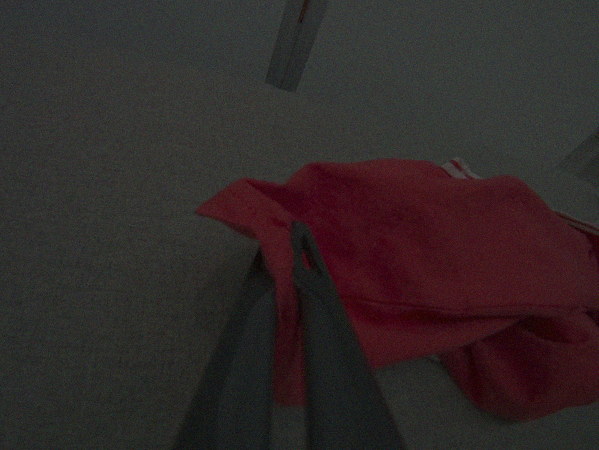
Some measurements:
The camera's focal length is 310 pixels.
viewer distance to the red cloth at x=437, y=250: 5.4 inches
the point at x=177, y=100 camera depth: 9.7 inches
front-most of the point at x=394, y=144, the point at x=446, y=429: the point at x=446, y=429
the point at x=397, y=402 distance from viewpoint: 5.8 inches
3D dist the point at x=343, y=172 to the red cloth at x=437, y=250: 2.1 inches
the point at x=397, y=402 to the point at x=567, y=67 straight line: 40.0 inches
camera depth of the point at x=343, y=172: 5.1 inches
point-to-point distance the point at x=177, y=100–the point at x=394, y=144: 8.8 inches
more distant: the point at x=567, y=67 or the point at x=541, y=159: the point at x=541, y=159
